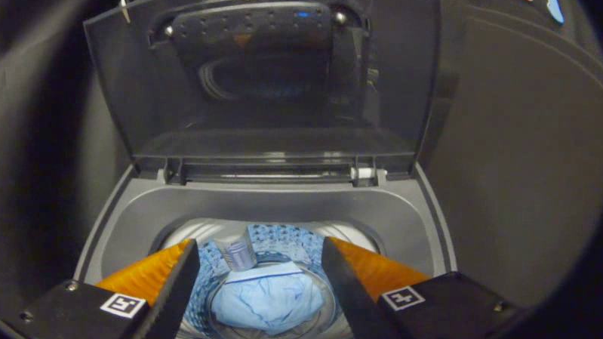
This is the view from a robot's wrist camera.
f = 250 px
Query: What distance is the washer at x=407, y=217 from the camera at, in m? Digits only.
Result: 0.253
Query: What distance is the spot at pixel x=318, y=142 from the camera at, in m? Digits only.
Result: 0.258
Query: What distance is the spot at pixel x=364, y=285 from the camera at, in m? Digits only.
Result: 0.096
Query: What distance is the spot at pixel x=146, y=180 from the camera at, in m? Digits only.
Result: 0.262
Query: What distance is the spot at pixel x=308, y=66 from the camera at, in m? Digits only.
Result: 0.194
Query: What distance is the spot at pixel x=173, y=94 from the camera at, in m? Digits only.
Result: 0.203
